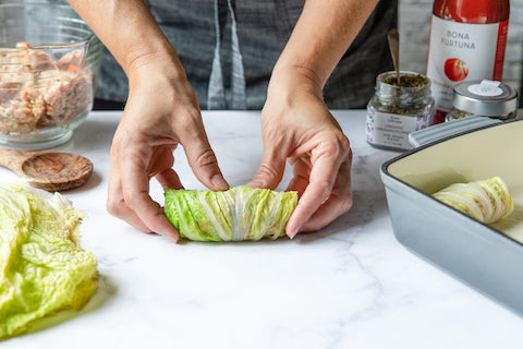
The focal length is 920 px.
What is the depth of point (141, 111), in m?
0.787
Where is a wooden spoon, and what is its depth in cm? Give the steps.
Location: (394, 50)
Edges: (392, 28), (399, 84)
Apparent size = √((399 - 392)² + (84 - 28)²) = 56 px
Physical size ≈ 5.5 cm
Distance = focal length × physical size / apparent size = 920 × 5.5 / 56 = 90.4 cm
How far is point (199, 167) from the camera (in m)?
0.786
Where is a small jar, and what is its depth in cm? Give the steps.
Location: (399, 109)
Edges: (379, 147), (416, 73)
Apparent size = √((416 - 379)² + (147 - 73)²) = 83 px
Physical size ≈ 8.0 cm
Distance = focal length × physical size / apparent size = 920 × 8.0 / 83 = 88.7 cm
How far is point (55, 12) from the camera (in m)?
0.988
